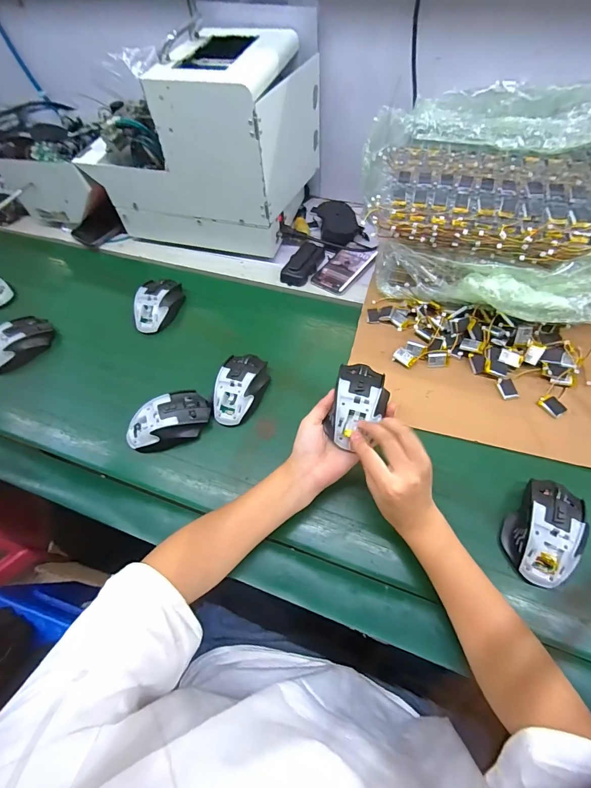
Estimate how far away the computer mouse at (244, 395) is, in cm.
52.1
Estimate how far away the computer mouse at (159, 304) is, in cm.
63.2
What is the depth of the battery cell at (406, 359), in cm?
54.3
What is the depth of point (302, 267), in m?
0.656
